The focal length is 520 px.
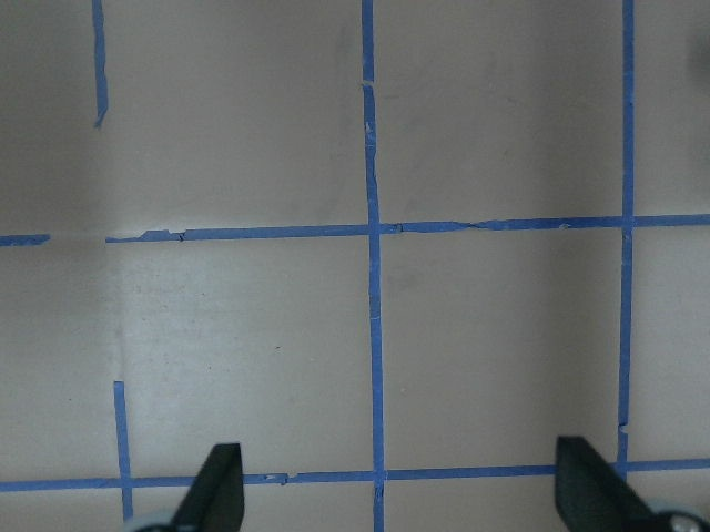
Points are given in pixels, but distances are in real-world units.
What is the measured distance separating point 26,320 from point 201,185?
21.2cm

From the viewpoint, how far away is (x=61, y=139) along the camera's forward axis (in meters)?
0.475

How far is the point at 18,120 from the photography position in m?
0.473

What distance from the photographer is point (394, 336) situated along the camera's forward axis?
1.615 feet

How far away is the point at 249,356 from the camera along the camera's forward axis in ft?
1.617

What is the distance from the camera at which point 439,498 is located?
1.658 ft

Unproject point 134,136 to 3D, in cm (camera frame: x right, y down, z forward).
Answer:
(-20.5, -11.9, 47.5)

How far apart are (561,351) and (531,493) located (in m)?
0.144

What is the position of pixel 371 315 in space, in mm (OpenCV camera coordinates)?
(13, 47, 490)

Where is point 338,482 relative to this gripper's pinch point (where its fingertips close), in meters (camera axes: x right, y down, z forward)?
(-0.030, 0.154, 0.344)

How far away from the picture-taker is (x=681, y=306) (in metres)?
0.492

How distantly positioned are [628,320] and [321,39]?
0.391 m

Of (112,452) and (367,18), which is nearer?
(367,18)

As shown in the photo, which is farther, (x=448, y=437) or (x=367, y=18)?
(x=448, y=437)

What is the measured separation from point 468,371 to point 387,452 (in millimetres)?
111

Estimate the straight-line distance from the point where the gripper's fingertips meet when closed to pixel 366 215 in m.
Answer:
0.339

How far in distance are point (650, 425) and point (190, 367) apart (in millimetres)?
449

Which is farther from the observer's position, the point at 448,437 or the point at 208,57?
the point at 448,437

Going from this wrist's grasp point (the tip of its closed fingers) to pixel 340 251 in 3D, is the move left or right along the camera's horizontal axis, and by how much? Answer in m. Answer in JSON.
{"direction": "left", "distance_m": 0.028}

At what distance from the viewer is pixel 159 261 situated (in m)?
0.485

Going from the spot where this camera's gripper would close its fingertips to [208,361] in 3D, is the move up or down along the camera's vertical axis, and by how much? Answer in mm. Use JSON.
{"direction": "down", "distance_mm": 34}

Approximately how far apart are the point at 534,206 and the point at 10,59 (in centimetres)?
50.1

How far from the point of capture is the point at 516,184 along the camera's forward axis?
48.1cm

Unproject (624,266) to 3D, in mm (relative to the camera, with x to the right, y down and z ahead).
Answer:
(253, 0, 488)

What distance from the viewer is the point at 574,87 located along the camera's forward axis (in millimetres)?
474
